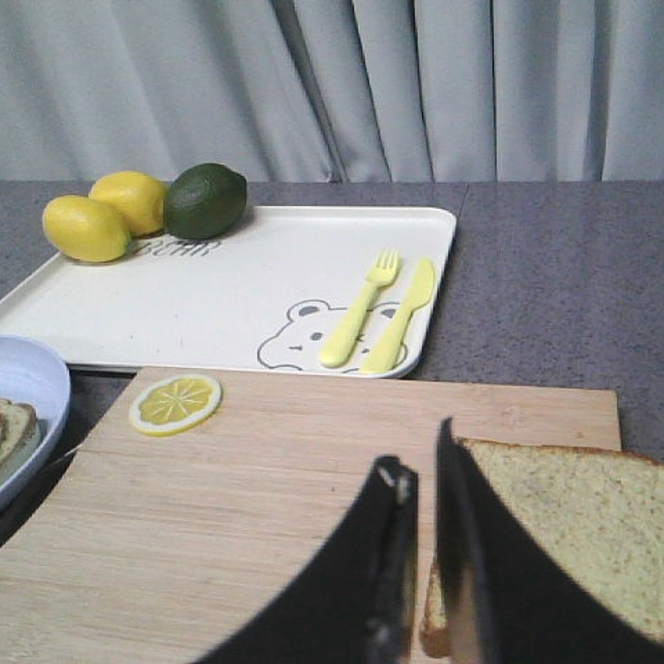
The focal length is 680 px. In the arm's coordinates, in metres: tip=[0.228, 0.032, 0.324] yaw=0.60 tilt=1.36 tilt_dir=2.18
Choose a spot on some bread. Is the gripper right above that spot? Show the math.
Bread: at (643, 531)
Where the gripper would land: (428, 503)
Offset right in the picture ≈ 0.088 m
Offset up in the picture ≈ 0.138 m, ignoring height (the point only appears below the landing spot because of the viewpoint)
Picture right, in the arm's axes = (cos(yaw), sin(yaw)) = (cos(0.60), sin(0.60)) = (0.825, 0.565)
Picture up, in the arm's axes = (-sin(yaw), cos(yaw)) = (-0.565, 0.825)
Move = offset right * picture right + offset up * picture up = 0.088 * (0.825, 0.565) + 0.138 * (-0.565, 0.825) = (-0.005, 0.164) m
Target = tip + move = (0.228, 0.032) + (-0.005, 0.164) = (0.223, 0.196) m
Length of the move = sqrt((-0.005)^2 + 0.164^2) = 0.164 m
Lined up (within 0.02 m)? 0.164 >= 0.02, so no
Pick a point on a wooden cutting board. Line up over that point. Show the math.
Wooden cutting board: at (161, 540)
Where the gripper would land: (428, 503)
Offset right in the picture ≈ -0.157 m
Offset up in the picture ≈ 0.162 m, ignoring height (the point only appears below the landing spot because of the viewpoint)
Picture right, in the arm's axes = (cos(yaw), sin(yaw)) = (cos(0.60), sin(0.60)) = (0.825, 0.565)
Picture up, in the arm's axes = (-sin(yaw), cos(yaw)) = (-0.565, 0.825)
Move = offset right * picture right + offset up * picture up = -0.157 * (0.825, 0.565) + 0.162 * (-0.565, 0.825) = (-0.221, 0.045) m
Target = tip + move = (0.228, 0.032) + (-0.221, 0.045) = (0.007, 0.077) m
Length of the move = sqrt((-0.221)^2 + 0.045^2) = 0.226 m
Already lined up (within 0.02 m)? 0.226 >= 0.02, so no
